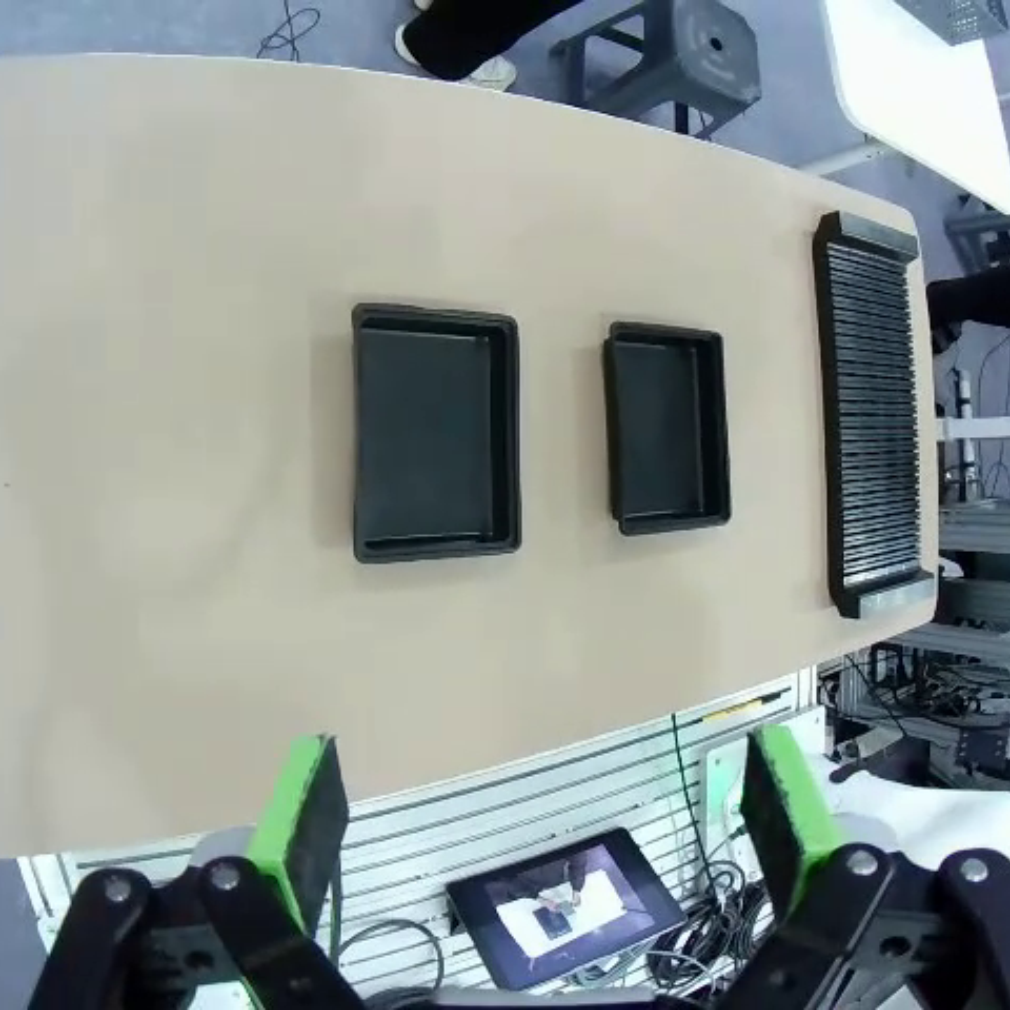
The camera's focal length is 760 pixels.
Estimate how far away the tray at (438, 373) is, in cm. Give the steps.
True size ≈ 18.8 cm
Edge pixels: (437, 310), (437, 556)
Apparent size = 556 − 310 = 246 px
Depth = focal length × true size / apparent size = 760 × 18.8 / 246 = 58.1 cm
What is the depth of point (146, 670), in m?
0.484
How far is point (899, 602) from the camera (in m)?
0.885
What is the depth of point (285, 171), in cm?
51.6
